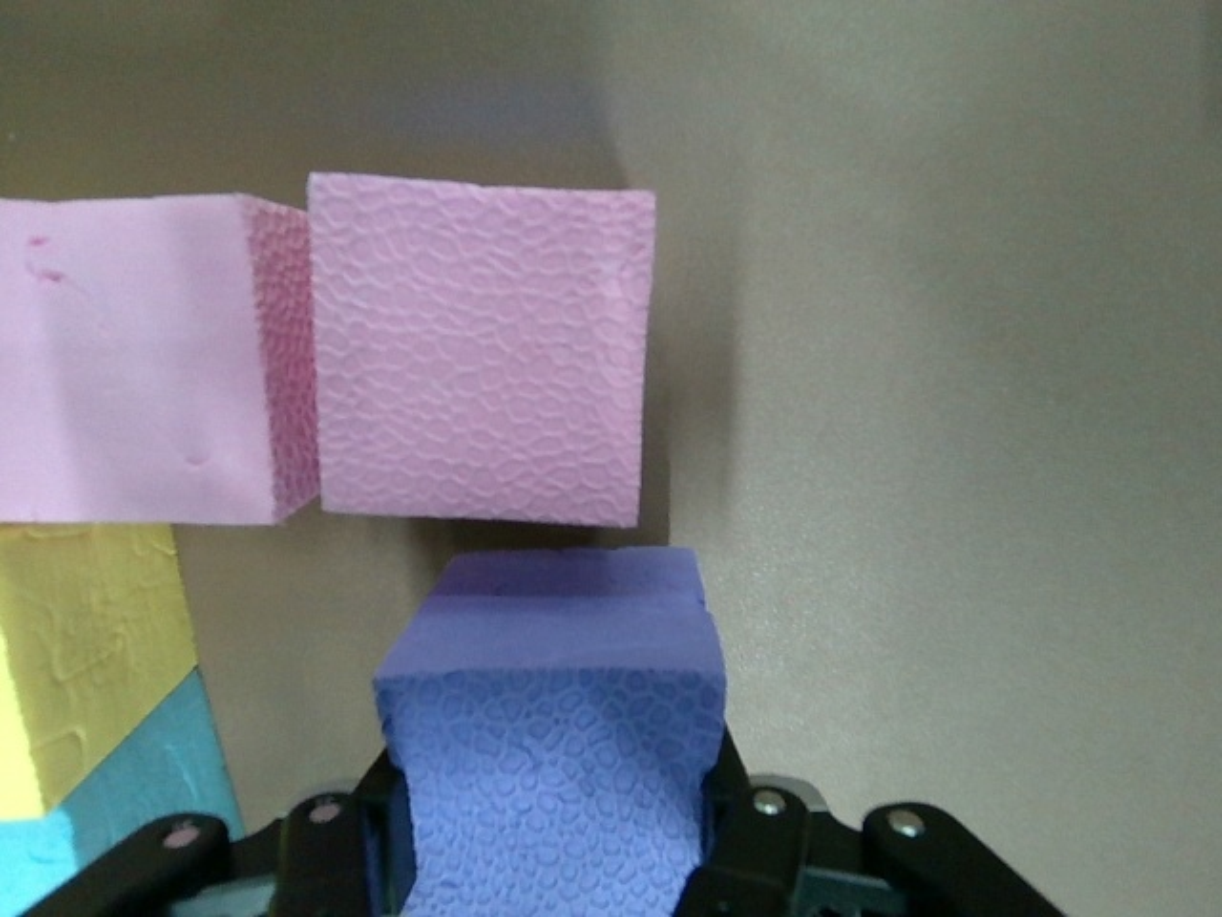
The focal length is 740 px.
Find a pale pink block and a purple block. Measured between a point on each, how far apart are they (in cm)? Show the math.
Pale pink block: pixel (159, 333), depth ≈ 13.1 cm
Purple block: pixel (548, 692), depth ≈ 12.3 cm
Gap across the image ≈ 9.3 cm
Depth gap = 13.1 - 12.3 = 0.8 cm
Straight-line distance = √(gap across the image² + depth gap²) = √(9.3² + 0.8²) = 9.3 cm
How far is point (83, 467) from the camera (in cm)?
13.6
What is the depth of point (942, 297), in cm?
18.6
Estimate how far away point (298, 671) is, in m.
0.213
